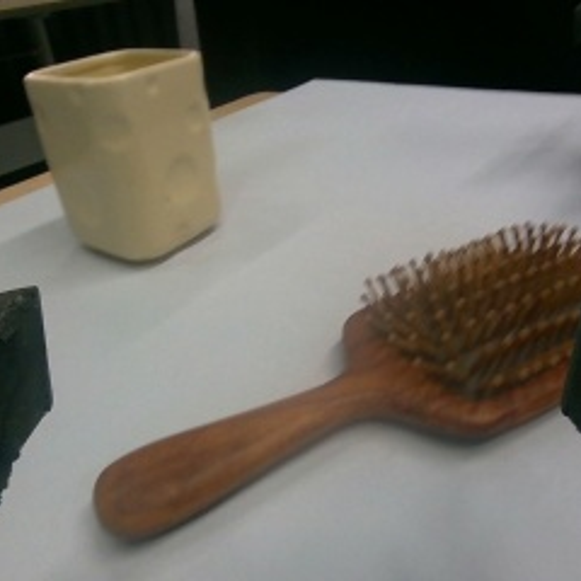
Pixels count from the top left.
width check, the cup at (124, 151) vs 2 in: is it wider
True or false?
true

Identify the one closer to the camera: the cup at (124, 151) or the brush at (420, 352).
the brush

